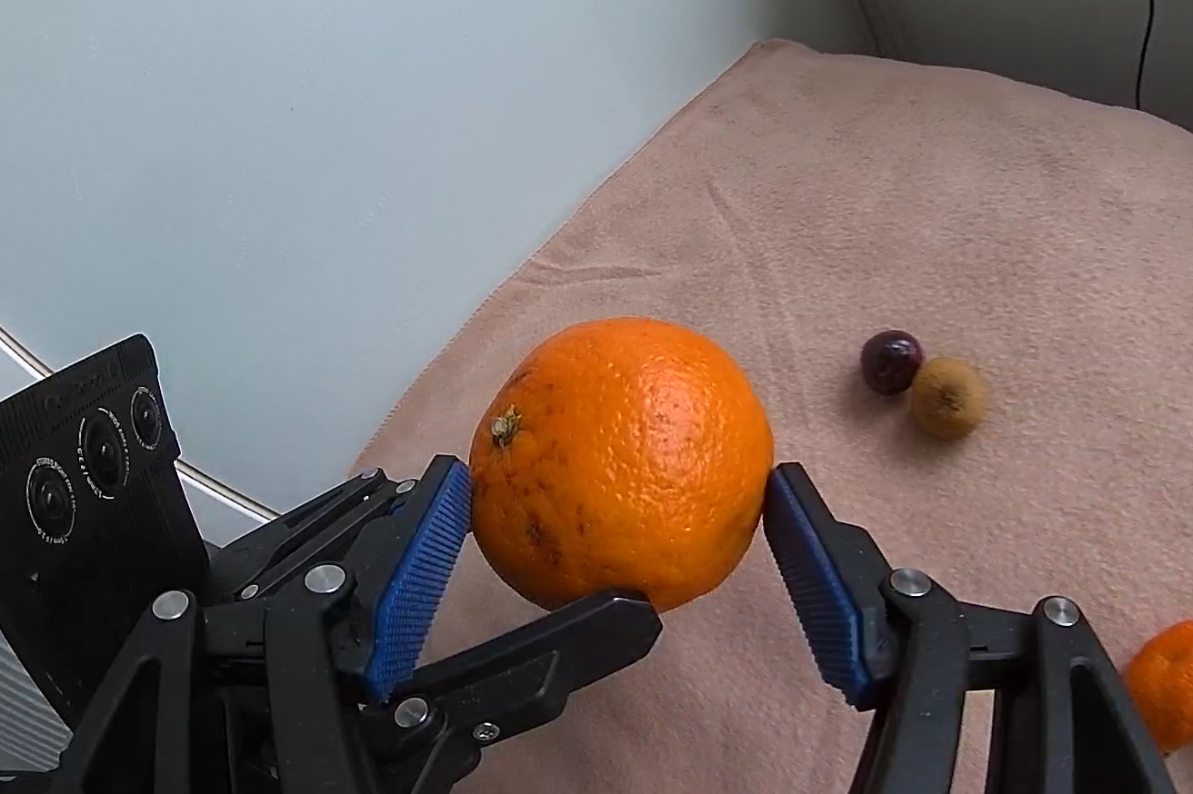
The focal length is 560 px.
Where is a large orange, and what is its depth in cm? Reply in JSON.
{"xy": [624, 451], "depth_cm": 10.0}
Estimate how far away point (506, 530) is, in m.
0.10
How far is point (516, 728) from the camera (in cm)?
8.0
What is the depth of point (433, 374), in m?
0.33
